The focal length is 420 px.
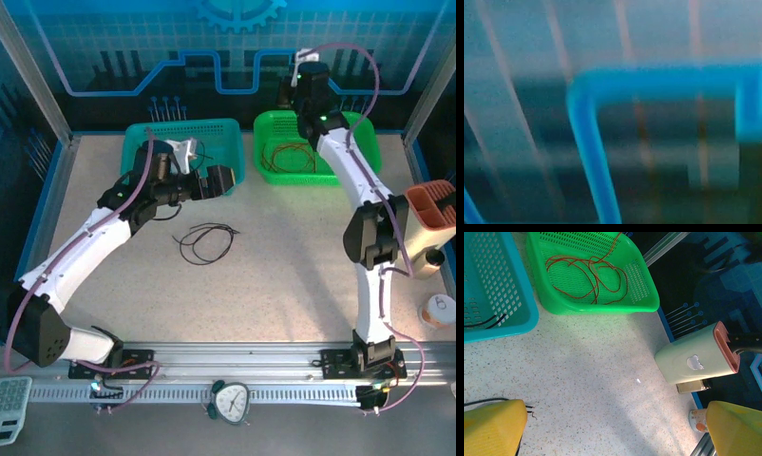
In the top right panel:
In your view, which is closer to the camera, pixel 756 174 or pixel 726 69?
pixel 726 69

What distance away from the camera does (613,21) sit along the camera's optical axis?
228mm

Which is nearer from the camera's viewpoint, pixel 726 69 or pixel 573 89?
pixel 726 69

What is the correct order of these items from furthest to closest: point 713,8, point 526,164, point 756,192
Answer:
point 526,164
point 756,192
point 713,8

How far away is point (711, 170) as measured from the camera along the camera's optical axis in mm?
270

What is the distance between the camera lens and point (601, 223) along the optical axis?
32.1 cm

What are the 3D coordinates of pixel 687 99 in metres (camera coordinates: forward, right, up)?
(0.245, 0.043, 0.007)

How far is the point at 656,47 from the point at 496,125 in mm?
120

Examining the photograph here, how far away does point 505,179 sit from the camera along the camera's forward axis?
0.312m

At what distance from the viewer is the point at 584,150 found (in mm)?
282

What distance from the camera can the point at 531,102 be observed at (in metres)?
0.269

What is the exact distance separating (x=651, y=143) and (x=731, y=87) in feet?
0.208

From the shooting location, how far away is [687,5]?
215 millimetres

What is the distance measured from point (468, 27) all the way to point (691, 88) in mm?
127

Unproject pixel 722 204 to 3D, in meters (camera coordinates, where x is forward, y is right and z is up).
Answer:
(0.285, 0.077, -0.064)

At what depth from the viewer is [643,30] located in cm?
22.7

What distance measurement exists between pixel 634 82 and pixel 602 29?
0.114 ft

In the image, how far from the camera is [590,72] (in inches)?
9.78

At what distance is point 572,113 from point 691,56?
0.084 metres

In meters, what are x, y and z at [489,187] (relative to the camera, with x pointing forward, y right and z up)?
(0.320, -0.091, -0.056)

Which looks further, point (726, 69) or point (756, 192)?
point (756, 192)

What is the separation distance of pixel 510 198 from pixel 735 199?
167mm

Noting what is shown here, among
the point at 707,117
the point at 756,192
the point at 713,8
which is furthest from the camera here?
the point at 756,192
